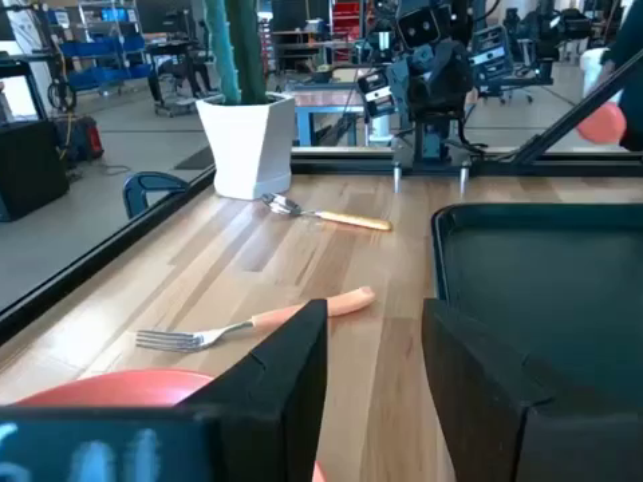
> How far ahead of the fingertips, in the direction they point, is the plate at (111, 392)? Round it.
~5 in
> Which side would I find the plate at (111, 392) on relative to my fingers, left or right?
left
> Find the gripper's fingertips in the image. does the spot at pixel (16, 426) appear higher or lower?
lower
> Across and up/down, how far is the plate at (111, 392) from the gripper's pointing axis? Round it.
6 in to the left; 5 in down
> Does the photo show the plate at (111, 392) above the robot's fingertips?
no
